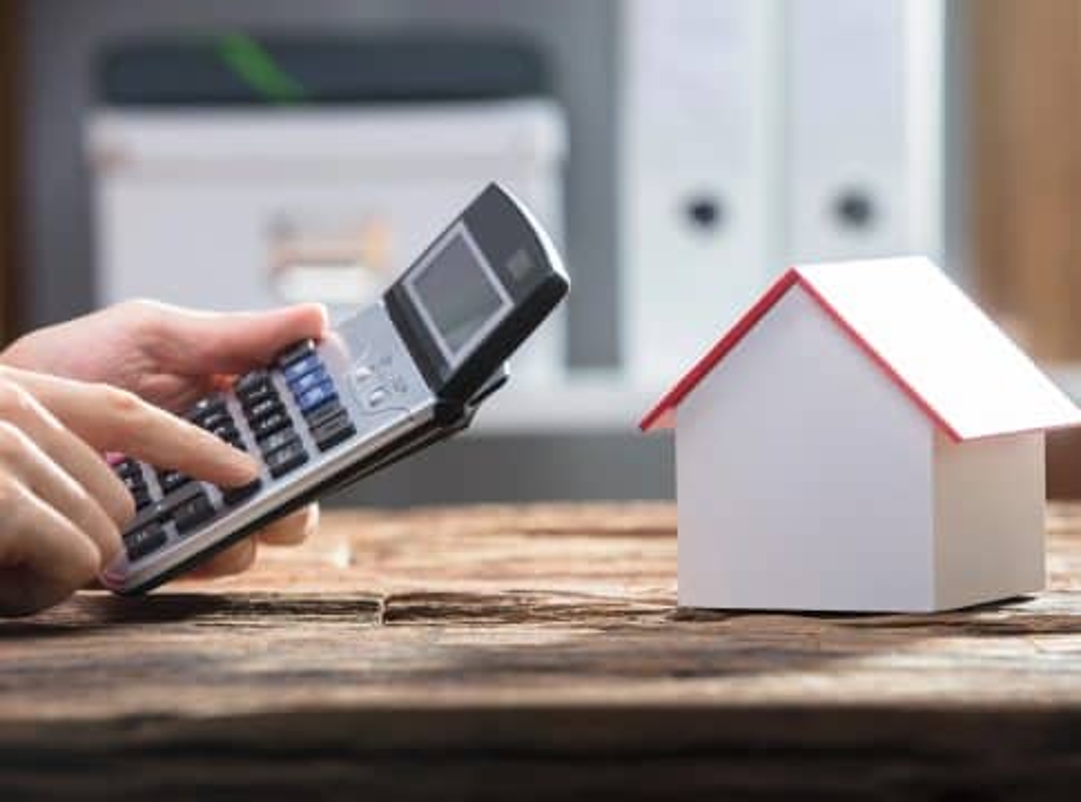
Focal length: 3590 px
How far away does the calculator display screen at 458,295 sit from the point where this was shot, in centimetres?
112.3 centimetres.
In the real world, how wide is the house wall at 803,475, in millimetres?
91 millimetres.
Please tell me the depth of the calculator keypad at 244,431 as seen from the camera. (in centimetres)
114.8 centimetres.
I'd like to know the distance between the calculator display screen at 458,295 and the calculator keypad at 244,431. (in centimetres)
8.5 centimetres.
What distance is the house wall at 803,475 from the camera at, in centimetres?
107.2 centimetres.
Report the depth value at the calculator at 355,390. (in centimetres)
113.0 centimetres.
